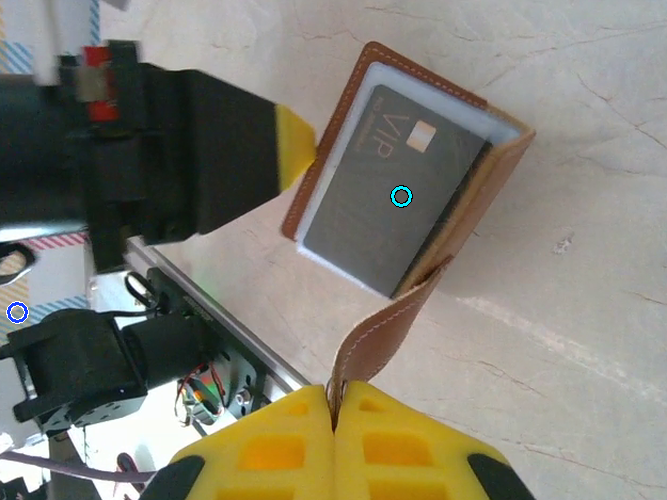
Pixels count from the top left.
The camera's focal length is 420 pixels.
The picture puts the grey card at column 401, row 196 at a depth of 6.7 inches.
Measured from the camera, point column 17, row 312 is 22.7 inches away.
